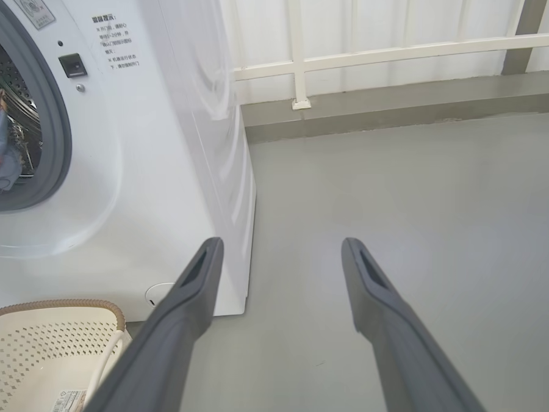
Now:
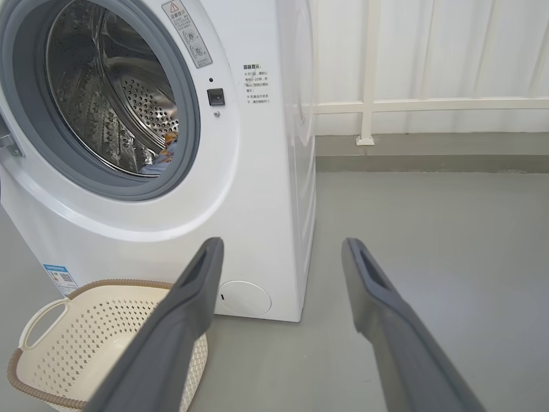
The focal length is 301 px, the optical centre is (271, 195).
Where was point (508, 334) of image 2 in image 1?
[455, 288]
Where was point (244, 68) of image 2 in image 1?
[94, 21]
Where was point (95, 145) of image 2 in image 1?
out of view
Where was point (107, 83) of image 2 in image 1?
out of view
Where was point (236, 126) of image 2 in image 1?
[107, 100]
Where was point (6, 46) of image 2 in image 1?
out of view
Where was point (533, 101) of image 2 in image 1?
[462, 45]
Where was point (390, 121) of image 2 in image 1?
[325, 81]
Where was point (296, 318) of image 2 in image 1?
[239, 309]
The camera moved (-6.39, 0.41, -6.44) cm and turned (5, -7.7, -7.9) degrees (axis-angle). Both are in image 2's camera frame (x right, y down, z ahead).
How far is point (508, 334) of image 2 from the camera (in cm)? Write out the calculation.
Match in image 1: (455, 288)
Lens distortion: too large to triangulate
Depth by eye ≈ 52.0 cm
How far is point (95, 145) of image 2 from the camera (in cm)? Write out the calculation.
Match in image 1: out of view, so can't triangulate
Depth by eye ≈ 57.7 cm
